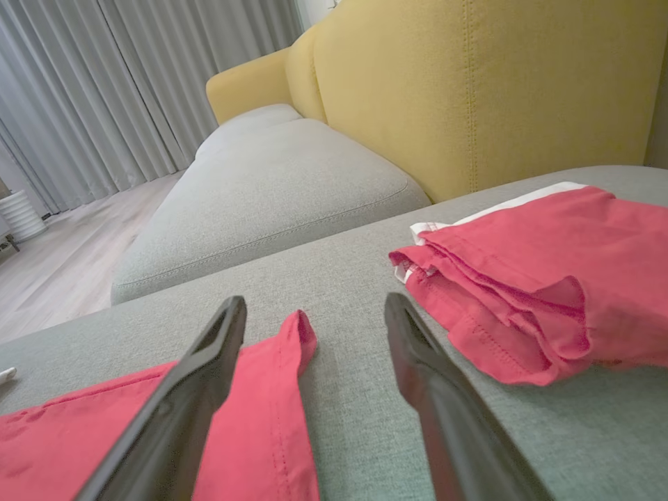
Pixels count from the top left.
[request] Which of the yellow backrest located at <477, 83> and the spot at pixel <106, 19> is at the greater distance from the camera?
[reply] the spot at pixel <106, 19>
